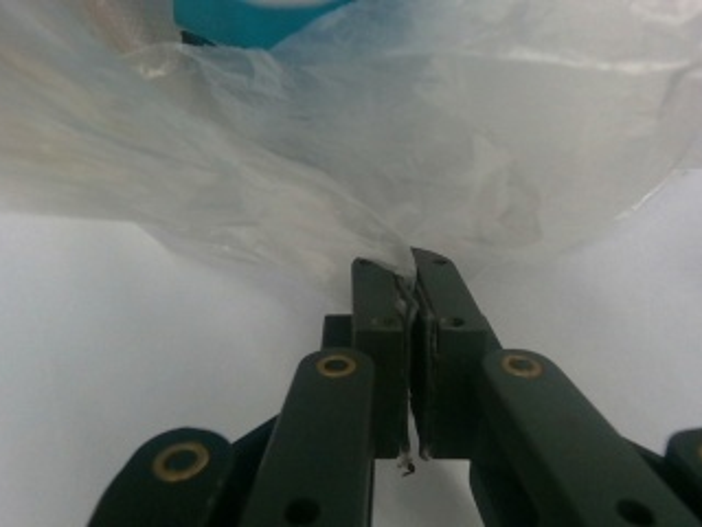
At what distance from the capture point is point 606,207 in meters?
0.160

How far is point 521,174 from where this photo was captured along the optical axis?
161 mm

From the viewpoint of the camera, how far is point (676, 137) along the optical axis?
16.6 cm

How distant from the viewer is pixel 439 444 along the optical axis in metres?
0.081

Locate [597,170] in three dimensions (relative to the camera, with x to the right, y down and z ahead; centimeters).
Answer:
(8.6, -3.2, 16.3)

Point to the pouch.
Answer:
(246,16)

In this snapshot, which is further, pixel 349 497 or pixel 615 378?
pixel 615 378

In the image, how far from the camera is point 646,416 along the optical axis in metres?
0.131

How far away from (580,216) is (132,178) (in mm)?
154

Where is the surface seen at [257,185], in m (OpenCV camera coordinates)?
(-0.030, -0.025, 0.156)

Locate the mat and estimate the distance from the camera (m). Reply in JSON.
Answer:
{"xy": [38, 385], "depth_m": 0.152}

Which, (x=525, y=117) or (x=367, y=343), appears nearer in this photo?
(x=367, y=343)

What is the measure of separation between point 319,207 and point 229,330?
0.051 m

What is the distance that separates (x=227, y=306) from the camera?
0.530ft

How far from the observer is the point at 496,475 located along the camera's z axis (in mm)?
68

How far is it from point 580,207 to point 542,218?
0.046 feet

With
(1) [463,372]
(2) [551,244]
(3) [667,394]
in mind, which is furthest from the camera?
(2) [551,244]

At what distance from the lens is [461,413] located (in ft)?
0.265

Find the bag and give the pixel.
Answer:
(334,143)

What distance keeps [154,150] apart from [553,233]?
0.138 m
